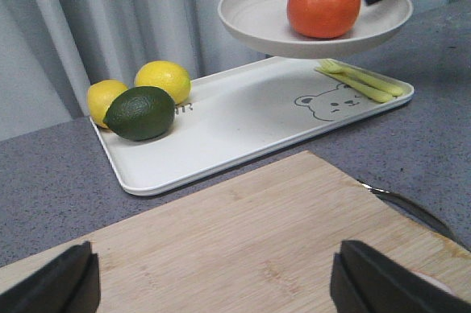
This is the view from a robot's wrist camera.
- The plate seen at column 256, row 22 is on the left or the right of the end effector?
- Right.
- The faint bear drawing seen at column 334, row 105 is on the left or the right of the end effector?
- Right.
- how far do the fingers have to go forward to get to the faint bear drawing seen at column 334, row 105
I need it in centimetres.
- Roughly 40.3 cm.
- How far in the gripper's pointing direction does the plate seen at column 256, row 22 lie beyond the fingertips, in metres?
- Roughly 0.395 m.
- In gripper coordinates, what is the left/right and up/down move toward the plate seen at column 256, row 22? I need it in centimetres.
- 5.6 cm right; 7.8 cm up.
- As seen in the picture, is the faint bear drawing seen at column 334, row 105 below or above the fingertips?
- Above.
